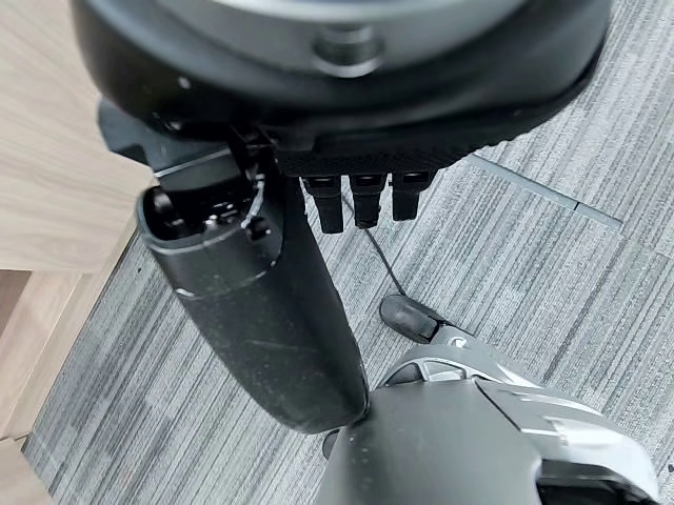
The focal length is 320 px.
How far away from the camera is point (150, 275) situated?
0.687m

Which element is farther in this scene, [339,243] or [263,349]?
[339,243]

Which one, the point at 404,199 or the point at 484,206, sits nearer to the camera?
the point at 404,199

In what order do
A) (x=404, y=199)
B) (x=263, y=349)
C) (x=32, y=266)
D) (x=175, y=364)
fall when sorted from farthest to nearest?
(x=175, y=364) > (x=32, y=266) > (x=404, y=199) > (x=263, y=349)

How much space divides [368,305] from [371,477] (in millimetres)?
518

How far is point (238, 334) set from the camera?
0.212 ft

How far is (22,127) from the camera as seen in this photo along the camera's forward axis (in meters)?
0.412

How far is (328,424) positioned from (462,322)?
1.798 ft

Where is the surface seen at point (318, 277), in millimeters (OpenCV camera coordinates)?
(-4, 3, 71)

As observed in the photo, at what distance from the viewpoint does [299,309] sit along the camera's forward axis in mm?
66

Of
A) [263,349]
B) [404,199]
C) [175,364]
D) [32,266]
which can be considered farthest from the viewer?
[175,364]

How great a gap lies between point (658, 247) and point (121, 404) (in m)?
1.056

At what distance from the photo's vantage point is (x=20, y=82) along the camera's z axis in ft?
1.268

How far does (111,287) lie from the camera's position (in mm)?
699

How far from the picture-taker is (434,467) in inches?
3.68

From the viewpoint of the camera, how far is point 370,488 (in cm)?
9.0

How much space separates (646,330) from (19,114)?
38.29 inches

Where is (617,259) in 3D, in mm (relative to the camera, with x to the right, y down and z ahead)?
(481, -6, 551)

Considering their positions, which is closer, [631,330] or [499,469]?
[499,469]

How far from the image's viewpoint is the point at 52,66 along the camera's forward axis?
0.407 meters

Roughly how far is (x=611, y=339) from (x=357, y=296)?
1.423ft

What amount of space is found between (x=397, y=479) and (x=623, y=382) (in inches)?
25.83

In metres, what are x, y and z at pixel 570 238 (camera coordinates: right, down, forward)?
(0.410, -0.043, 0.565)
